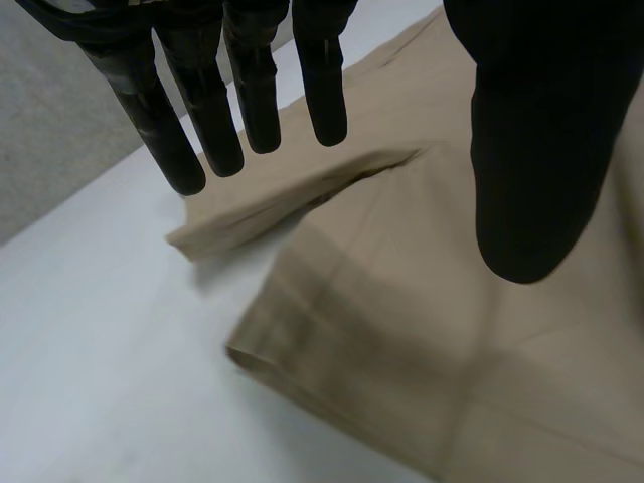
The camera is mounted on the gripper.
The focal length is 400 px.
**Question:** Compare pixel (187, 278) with the hem near (303, 343): which one is closer to the camera?
**Answer:** the hem near (303, 343)

**Question:** how about pixel (371, 373), is it farther than 0.5 m from the camera
**Answer:** nope

**Question:** Estimate the distance between the camera and pixel (456, 54). Measure in metres.
**Answer:** about 0.418 m

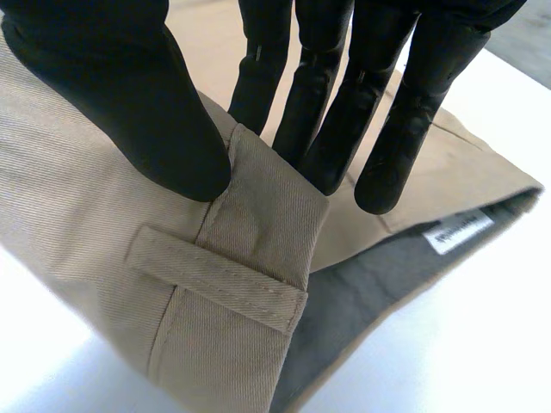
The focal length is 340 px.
**Question:** Compare pixel (512, 336) with pixel (542, 292): which one is closer to the camera?
**Answer:** pixel (512, 336)

**Question:** how about pixel (473, 249), is it farther than 0.6 m from the camera
**Answer:** nope

**Question:** Estimate the distance between the camera and pixel (515, 233). Measure in metres.
**Answer:** about 0.253 m

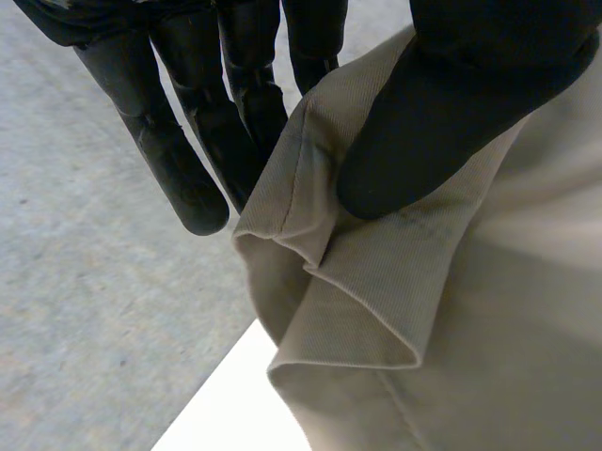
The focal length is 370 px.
**Question:** how about pixel (19, 383), is it farther than 0.6 m from the camera
**Answer:** nope

**Question:** Estimate the distance between the camera and pixel (23, 427). Measure in metres.
**Answer:** about 0.417 m

